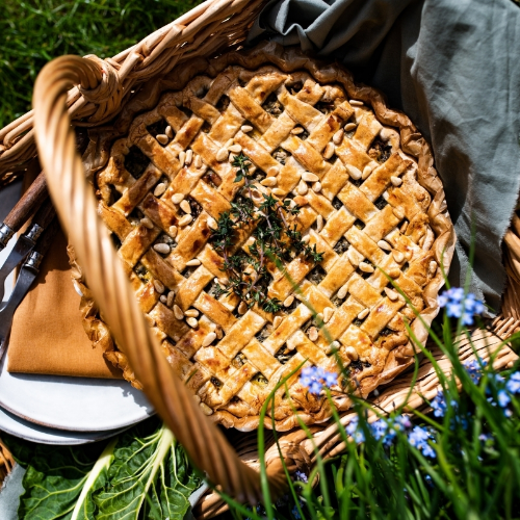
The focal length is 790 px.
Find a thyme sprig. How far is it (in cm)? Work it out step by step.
Pixel: (263, 243)
Endpoints: (247, 156), (265, 310)
Size in the image = √((265 − 247)² + (310 − 156)²) = 155 px
Real size ≈ 11.4 cm
Depth = focal length × real size / size in the image = 790 × 11.4 / 155 = 58.1 cm
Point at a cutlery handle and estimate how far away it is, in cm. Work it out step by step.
Pixel: (27, 204)
Endpoints: (9, 228), (45, 179)
Size in the image = √((45 − 9)² + (228 − 179)²) = 61 px
Real size ≈ 4.5 cm
Depth = focal length × real size / size in the image = 790 × 4.5 / 61 = 58.3 cm
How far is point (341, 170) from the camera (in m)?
0.586
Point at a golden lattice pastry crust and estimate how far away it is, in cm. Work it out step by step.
Pixel: (337, 218)
Endpoints: (184, 72), (365, 393)
Size in the image = √((365 − 184)² + (393 − 72)²) = 369 px
Real size ≈ 27.4 cm
Depth = focal length × real size / size in the image = 790 × 27.4 / 369 = 58.7 cm
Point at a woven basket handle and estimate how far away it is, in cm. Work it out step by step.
Pixel: (118, 284)
Endpoints: (36, 81), (239, 499)
Size in the image = √((239 − 36)² + (499 − 81)²) = 465 px
Real size ≈ 26.1 cm
Depth = focal length × real size / size in the image = 790 × 26.1 / 465 = 44.3 cm
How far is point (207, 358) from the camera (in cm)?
58.8
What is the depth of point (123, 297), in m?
0.436
